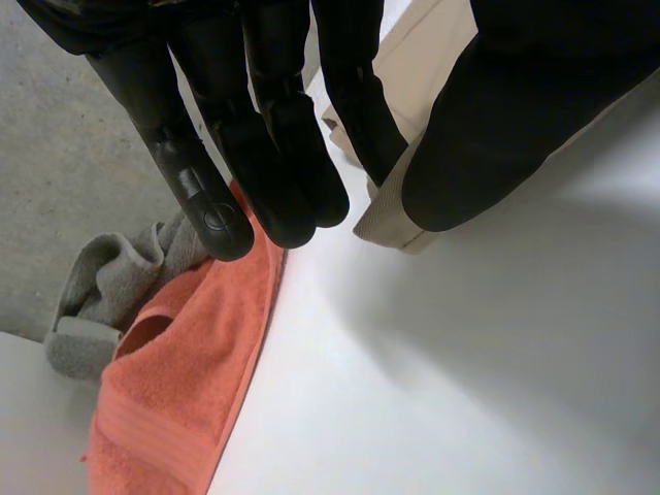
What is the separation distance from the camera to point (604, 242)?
0.418 ft

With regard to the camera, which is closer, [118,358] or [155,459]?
[155,459]

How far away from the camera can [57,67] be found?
0.47 m

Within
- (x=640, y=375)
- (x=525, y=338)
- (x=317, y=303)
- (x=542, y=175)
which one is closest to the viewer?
(x=640, y=375)

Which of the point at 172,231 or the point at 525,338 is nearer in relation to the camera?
the point at 525,338

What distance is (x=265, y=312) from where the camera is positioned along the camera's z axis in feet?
0.98

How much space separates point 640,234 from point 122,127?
554mm

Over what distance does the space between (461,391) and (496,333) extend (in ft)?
0.08

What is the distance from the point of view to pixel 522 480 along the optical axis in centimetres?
11.5

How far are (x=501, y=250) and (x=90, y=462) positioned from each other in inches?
12.31

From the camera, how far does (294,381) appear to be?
236 mm

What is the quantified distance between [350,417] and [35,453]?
0.38m

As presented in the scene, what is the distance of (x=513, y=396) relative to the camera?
5.05 inches

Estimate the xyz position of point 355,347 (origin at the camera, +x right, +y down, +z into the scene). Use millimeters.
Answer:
(12, 49, 206)

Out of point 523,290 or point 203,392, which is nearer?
point 523,290

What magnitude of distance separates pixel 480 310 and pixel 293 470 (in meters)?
0.12

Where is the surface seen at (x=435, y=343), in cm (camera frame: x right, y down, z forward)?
(4.3, 3.8, 16.4)

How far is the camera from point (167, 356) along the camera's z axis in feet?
1.00

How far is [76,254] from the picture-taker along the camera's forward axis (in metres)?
0.53

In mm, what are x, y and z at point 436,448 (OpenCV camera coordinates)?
(37, 70, 142)

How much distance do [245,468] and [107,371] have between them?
0.14 metres

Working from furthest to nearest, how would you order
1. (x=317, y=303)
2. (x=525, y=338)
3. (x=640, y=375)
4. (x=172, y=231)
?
(x=172, y=231) → (x=317, y=303) → (x=525, y=338) → (x=640, y=375)

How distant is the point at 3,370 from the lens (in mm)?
461
